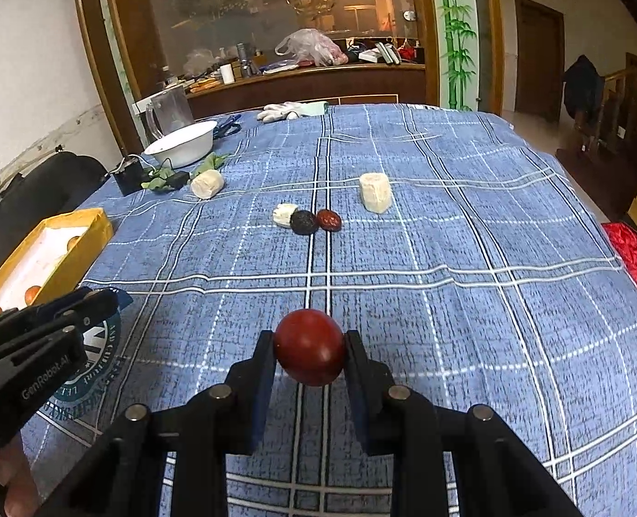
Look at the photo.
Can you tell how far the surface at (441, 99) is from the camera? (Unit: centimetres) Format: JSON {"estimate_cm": 84.5}
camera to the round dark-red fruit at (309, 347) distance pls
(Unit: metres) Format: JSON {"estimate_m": 0.095}
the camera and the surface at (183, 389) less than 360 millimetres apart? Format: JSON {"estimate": true}
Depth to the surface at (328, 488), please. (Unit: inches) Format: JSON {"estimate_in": 3.9}
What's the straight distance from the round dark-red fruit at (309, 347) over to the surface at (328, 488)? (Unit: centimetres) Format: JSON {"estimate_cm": 7.7}
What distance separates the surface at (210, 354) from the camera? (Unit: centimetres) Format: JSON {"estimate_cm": 16.5}
